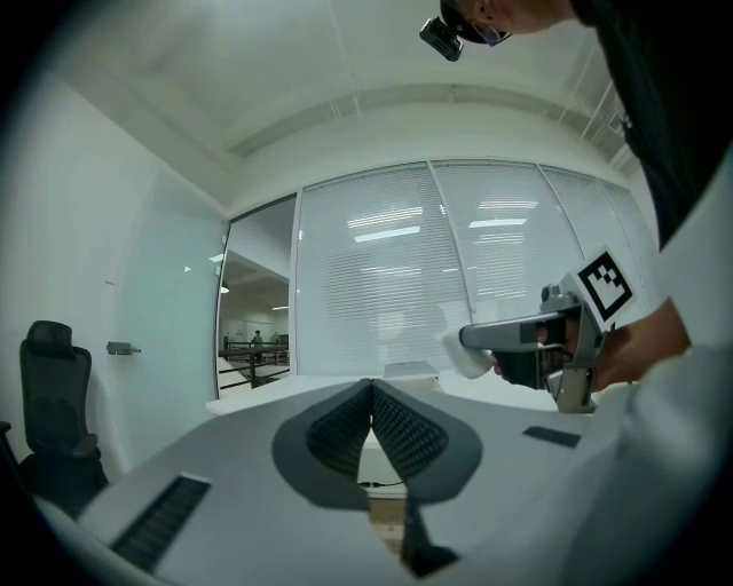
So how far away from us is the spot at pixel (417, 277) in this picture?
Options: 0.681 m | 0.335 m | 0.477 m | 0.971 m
0.971 m

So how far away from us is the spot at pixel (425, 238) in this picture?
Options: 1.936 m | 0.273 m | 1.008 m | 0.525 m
1.008 m

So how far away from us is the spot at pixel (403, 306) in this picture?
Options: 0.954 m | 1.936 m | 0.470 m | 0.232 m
0.954 m

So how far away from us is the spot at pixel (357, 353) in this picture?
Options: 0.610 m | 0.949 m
0.949 m

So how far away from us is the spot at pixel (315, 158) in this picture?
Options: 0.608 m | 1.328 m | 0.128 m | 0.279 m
1.328 m

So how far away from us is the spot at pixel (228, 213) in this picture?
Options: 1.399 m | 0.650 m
1.399 m

